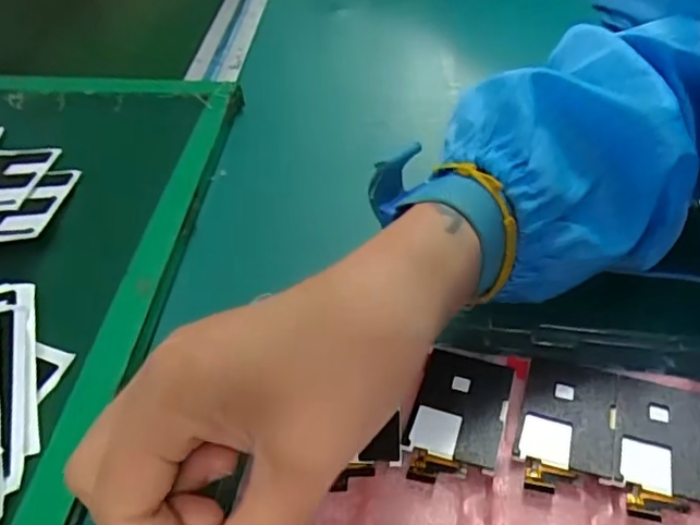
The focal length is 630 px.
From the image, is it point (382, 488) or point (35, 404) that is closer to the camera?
point (382, 488)

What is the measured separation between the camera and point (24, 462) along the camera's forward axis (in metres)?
0.235

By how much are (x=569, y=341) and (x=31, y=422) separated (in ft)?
0.734

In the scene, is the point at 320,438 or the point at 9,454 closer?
the point at 320,438

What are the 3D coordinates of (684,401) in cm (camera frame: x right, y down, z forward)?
(13.0, 5.4, 23.7)

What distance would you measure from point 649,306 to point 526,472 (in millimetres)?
131

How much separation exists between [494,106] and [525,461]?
133 mm

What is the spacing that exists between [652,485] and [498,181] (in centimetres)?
12.0

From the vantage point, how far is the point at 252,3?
587 mm

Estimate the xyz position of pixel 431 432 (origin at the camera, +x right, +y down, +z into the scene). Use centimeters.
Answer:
(3.1, 6.5, 23.7)

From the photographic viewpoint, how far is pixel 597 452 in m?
0.225

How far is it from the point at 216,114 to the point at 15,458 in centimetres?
24.9

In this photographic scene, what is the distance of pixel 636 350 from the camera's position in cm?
27.2

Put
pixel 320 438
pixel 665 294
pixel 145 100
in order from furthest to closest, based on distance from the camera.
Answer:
pixel 145 100 > pixel 665 294 > pixel 320 438

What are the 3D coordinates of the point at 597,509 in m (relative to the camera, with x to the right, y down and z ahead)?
(0.087, 0.087, 0.217)

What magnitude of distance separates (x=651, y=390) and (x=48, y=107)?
15.82 inches

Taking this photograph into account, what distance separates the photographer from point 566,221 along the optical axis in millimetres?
228

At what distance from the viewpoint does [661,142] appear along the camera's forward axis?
0.223 metres

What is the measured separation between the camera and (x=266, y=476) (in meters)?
0.176

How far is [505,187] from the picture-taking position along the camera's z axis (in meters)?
0.216

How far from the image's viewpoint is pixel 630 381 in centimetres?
24.5

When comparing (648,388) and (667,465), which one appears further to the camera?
(648,388)

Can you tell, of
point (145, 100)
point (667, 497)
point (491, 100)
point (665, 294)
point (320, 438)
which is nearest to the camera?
point (320, 438)
